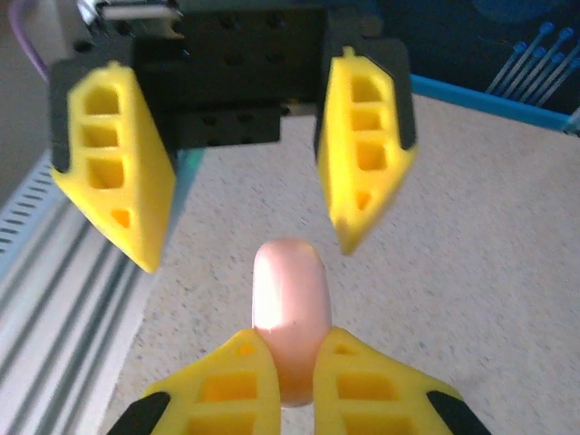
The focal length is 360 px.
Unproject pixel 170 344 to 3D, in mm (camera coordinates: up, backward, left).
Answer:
(-112, -319, 109)

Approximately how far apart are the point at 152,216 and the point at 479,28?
71.3cm

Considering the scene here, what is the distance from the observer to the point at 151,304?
0.336 metres

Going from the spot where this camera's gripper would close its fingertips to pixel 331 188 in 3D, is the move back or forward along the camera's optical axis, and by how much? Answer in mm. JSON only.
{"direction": "forward", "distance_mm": 26}

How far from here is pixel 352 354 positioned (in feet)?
0.253

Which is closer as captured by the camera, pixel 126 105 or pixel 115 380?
pixel 126 105

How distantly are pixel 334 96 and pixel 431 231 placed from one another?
15.21 inches

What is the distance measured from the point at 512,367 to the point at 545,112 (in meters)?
0.589

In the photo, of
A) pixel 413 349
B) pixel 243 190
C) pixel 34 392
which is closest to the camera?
pixel 34 392

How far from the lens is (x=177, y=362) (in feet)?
1.026

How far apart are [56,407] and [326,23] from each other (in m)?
0.330

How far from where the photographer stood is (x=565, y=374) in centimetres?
38.0

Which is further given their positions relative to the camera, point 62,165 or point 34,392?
point 34,392

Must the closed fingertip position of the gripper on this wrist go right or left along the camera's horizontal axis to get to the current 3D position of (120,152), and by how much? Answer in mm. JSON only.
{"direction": "left", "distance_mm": 52}

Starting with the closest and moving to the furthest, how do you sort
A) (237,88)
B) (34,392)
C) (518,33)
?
1. (237,88)
2. (34,392)
3. (518,33)

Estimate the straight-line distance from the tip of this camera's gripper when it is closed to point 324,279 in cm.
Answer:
2.1

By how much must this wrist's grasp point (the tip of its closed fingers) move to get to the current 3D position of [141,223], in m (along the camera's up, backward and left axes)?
(0.034, -0.011, 0.045)

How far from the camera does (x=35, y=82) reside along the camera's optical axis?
0.471m

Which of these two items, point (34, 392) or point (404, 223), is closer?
point (34, 392)

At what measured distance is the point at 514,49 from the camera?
0.638 meters

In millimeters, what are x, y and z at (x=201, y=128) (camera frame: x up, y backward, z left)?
(42, -159, 40)

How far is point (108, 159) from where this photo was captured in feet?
0.345

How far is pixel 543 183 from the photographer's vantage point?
0.565 m

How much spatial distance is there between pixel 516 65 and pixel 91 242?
2.507 feet

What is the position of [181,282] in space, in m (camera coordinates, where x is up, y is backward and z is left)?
(-0.061, -0.355, 0.110)

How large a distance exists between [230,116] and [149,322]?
244 millimetres

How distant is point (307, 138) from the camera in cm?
51.4
